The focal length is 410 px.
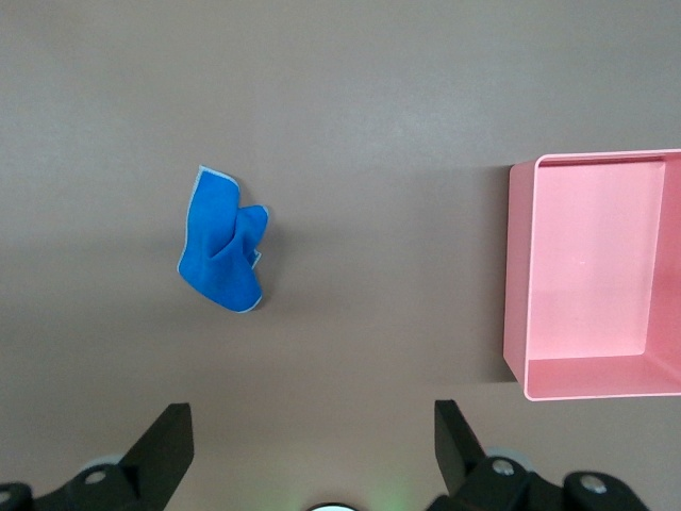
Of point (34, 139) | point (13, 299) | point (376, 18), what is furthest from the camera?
point (13, 299)

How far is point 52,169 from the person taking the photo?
0.592 m

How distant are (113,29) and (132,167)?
18.4cm

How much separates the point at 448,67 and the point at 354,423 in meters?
0.557

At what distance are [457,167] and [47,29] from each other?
1.945 feet

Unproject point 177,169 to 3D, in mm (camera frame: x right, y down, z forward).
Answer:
(-240, -126, 592)

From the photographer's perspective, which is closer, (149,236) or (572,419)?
(149,236)

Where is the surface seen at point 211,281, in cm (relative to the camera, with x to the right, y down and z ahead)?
(-18.2, 3.4, 56.7)

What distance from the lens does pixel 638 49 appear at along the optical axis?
0.552 m

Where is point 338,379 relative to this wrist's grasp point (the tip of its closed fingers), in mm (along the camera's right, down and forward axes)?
(4, 135, 493)

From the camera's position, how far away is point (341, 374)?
25.77 inches

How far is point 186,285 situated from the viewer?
0.628m

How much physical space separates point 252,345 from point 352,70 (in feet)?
1.416

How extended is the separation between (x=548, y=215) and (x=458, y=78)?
237mm

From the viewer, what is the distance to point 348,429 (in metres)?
0.675

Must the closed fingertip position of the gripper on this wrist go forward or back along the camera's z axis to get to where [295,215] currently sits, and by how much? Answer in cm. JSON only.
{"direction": "forward", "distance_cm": 44.0}

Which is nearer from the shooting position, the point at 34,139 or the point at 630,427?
the point at 34,139

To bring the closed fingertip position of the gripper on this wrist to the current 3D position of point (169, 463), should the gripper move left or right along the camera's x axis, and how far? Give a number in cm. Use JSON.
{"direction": "left", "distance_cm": 4.4}

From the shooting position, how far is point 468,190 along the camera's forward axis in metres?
0.593

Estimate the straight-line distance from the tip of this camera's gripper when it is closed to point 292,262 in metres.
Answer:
0.463

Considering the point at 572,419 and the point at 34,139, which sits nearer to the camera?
the point at 34,139

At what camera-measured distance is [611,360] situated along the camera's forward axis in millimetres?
630

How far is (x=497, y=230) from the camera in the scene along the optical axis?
1.984ft

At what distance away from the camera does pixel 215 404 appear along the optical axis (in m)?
0.668

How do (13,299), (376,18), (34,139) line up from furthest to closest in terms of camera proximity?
1. (13,299)
2. (34,139)
3. (376,18)

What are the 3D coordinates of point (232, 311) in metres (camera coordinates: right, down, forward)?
(-0.170, 0.083, 0.634)

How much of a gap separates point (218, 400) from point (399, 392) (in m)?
0.293
